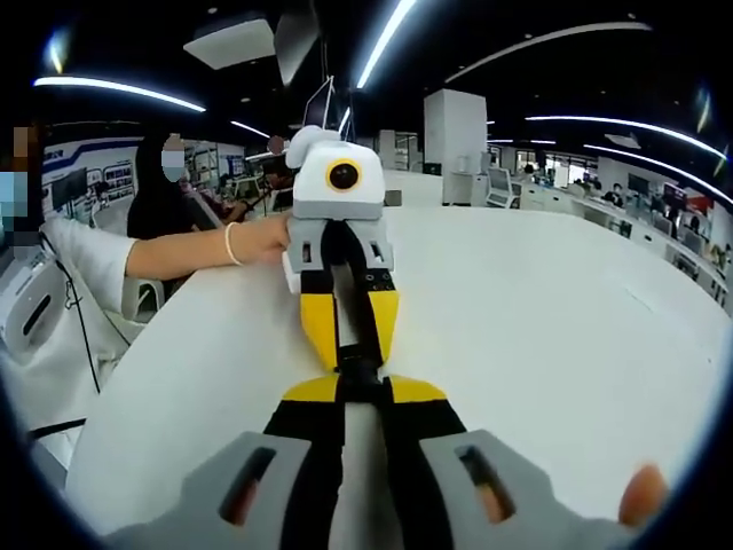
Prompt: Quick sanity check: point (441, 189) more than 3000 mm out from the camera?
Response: no

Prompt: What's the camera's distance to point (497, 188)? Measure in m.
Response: 2.744 m

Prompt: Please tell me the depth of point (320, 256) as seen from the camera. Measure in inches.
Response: 6.6 in

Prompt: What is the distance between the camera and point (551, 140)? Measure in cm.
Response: 362.5 cm

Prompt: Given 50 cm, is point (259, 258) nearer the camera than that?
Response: yes

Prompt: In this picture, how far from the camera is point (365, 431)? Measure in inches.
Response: 3.7 in

